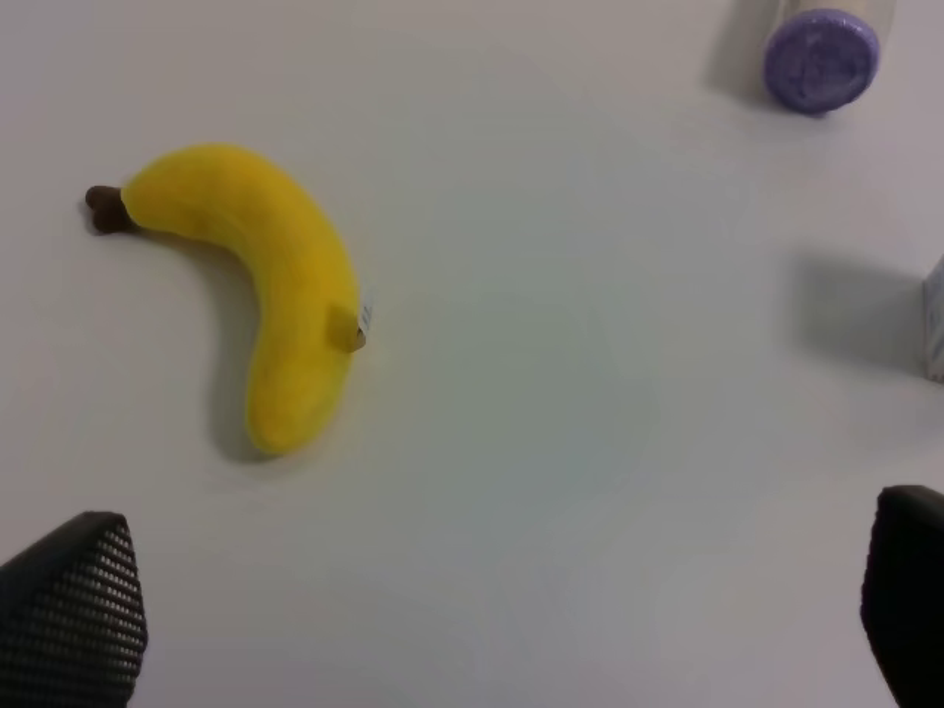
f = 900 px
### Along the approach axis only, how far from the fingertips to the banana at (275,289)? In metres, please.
Roughly 0.225 metres ahead of the tips.

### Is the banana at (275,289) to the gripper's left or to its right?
Left, I think.

